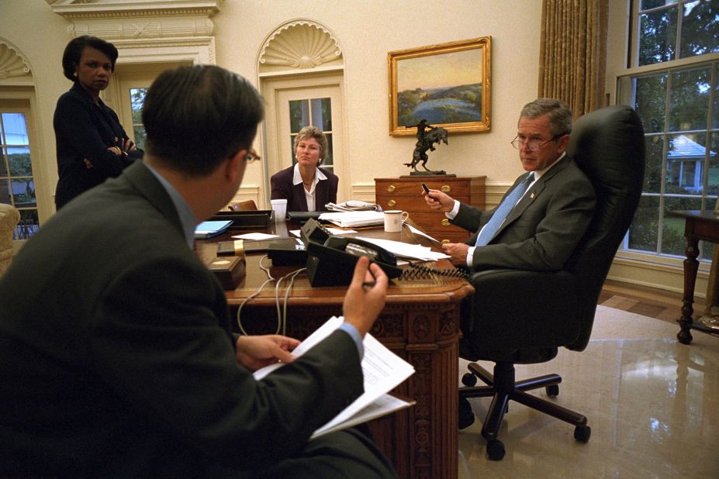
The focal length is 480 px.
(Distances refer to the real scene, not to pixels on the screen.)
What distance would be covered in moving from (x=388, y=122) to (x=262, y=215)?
2988 millimetres

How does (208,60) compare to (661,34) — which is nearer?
(661,34)

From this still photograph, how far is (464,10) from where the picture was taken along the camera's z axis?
189 inches

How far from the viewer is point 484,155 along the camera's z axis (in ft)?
16.1

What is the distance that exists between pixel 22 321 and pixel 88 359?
11 centimetres

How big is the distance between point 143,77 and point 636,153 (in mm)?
5611

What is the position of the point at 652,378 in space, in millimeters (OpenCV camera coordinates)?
(1566, 744, 2570)

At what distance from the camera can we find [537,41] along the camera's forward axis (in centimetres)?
457

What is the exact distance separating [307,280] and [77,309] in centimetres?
81

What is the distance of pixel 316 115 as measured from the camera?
576 centimetres

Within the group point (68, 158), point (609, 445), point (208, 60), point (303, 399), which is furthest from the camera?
point (208, 60)

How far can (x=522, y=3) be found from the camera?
4590 mm

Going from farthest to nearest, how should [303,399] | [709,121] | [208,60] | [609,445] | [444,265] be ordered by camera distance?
1. [208,60]
2. [709,121]
3. [609,445]
4. [444,265]
5. [303,399]

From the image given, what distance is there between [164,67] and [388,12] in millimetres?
2708

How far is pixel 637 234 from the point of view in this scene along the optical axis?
174 inches

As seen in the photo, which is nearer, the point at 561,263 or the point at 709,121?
the point at 561,263

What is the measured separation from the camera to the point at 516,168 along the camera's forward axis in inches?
190

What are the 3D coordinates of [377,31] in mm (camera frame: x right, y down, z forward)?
(192, -2236, 5168)

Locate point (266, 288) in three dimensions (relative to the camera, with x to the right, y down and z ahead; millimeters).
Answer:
(-267, 141, 1380)

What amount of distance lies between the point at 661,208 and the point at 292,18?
4.19 metres

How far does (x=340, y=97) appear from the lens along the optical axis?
5.64 metres

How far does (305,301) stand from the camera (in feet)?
4.24

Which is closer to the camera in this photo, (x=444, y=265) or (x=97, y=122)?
(x=444, y=265)
